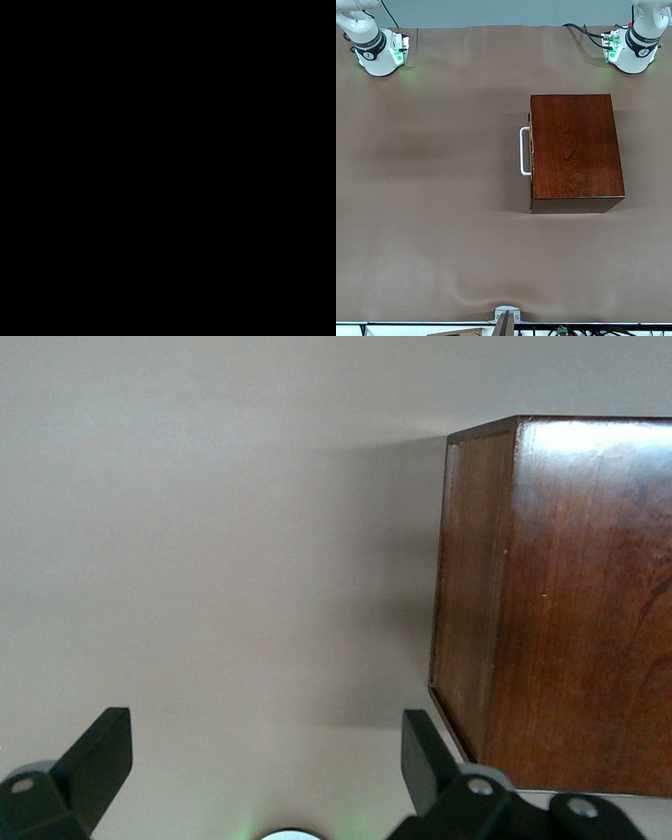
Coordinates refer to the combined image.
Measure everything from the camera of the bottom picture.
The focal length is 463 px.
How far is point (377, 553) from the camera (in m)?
0.61
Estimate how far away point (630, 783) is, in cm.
42.7
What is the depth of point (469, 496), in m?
0.49
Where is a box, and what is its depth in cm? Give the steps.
Location: (559, 603)
Opposite edges: (549, 417), (549, 788)
Size in pixels = 788 - 417 = 371 px
Real size: about 33.8 cm
Depth = focal length * real size / size in pixels = 463 * 33.8 / 371 = 42.2 cm
